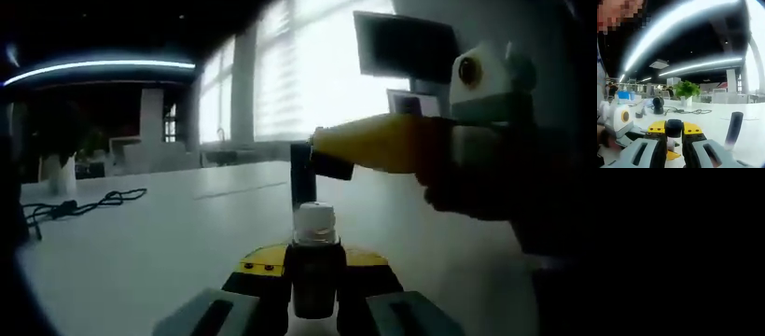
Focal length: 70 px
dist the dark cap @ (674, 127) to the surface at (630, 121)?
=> 0.12m.
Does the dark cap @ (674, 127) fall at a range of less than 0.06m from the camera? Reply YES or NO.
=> NO.
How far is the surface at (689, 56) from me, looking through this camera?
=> 3.37m.
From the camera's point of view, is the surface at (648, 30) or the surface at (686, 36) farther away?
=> The surface at (686, 36).
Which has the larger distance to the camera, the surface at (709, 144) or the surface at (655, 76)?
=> The surface at (655, 76).
